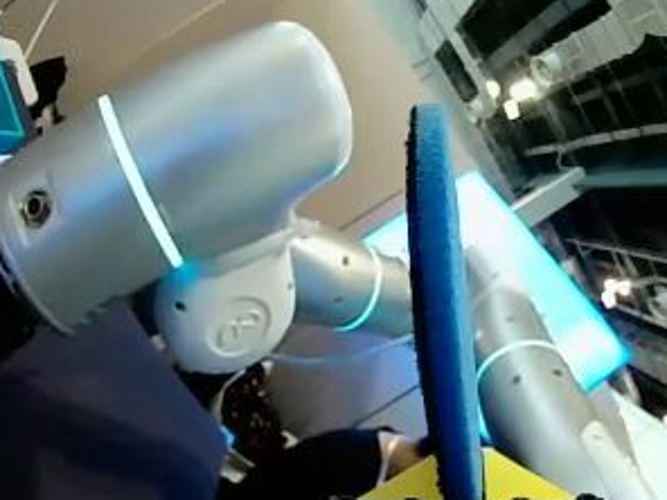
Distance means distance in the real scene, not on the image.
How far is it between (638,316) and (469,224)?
793.1 centimetres

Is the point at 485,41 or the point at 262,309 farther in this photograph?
the point at 485,41

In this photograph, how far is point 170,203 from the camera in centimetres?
21.1

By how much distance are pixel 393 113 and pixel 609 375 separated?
151.9cm

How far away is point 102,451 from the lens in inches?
23.55

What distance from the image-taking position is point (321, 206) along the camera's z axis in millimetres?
2226

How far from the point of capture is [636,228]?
7.024m

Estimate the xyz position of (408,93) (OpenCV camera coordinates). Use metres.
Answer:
(0.338, -0.763, 2.219)

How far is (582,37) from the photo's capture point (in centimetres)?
562.1

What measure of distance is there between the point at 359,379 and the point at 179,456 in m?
1.315

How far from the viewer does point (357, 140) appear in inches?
87.75

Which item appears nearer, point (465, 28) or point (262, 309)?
point (262, 309)

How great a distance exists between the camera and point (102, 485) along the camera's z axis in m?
0.549

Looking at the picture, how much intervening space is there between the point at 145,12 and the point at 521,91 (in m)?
7.404

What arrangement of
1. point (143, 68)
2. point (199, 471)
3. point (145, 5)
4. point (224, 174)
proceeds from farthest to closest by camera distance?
point (143, 68), point (145, 5), point (199, 471), point (224, 174)

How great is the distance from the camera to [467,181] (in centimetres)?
192.5

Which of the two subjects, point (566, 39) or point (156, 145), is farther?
point (566, 39)

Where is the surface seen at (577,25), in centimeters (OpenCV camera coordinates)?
(335.0, -338.9, 577.0)

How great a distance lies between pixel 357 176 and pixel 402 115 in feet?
1.202

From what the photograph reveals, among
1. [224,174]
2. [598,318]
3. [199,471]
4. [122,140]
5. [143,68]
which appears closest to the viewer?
[122,140]

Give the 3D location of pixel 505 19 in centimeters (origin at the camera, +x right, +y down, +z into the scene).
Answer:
(275.9, -410.2, 725.5)

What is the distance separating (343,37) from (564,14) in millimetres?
5452

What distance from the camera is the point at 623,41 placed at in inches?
193.46
